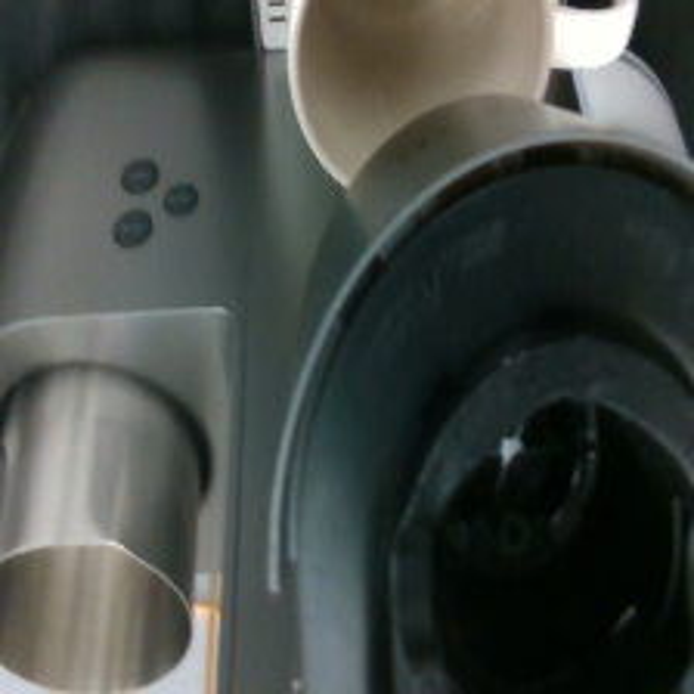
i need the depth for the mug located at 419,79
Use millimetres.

337 millimetres

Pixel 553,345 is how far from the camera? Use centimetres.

12 centimetres

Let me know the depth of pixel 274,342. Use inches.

11 inches

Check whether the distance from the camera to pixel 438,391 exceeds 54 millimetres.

yep

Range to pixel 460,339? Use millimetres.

132 millimetres

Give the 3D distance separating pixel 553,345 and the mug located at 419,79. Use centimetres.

23 centimetres

